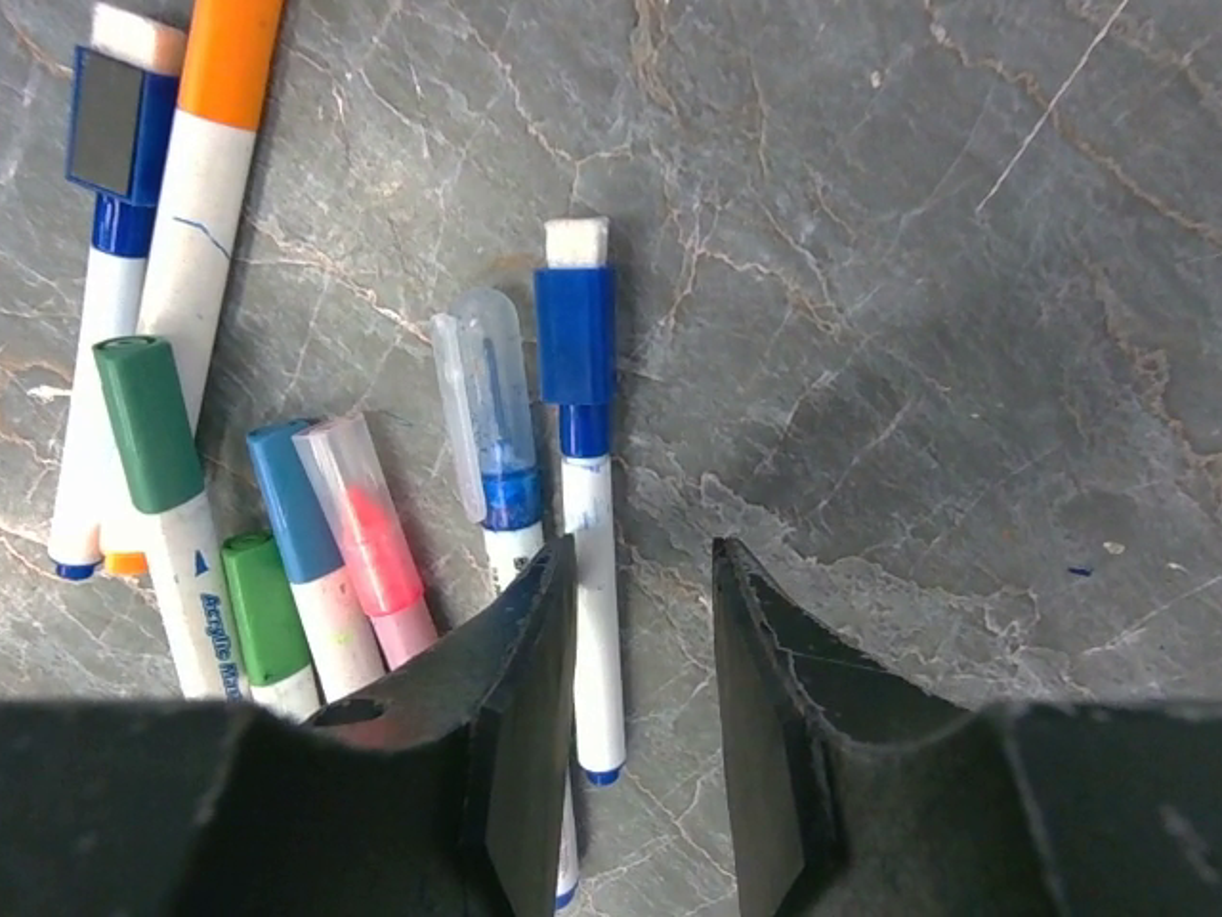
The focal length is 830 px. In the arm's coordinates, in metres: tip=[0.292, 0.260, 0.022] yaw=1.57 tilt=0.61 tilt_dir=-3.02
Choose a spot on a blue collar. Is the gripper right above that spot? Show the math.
Blue collar: pixel (585, 430)
Spot straight below the gripper: (652, 529)
Error right in the image ≈ -0.011 m
Error up in the image ≈ 0.021 m
Image right, in the arm's axes = (cos(yaw), sin(yaw)) = (cos(1.57), sin(1.57)) = (0.001, 1.000)
Image up, in the arm's axes = (-sin(yaw), cos(yaw)) = (-1.000, 0.001)
Move = error right × image right + error up × image up = -0.011 × (0.001, 1.000) + 0.021 × (-1.000, 0.001) = (-0.021, -0.011) m
Target = tip + move = (0.292, 0.260) + (-0.021, -0.011) = (0.271, 0.249) m
Distance to move = √((-0.021)² + (-0.011)²) = 0.024 m
Lined up (within 0.02 m)? 0.024 ≥ 0.02, so no
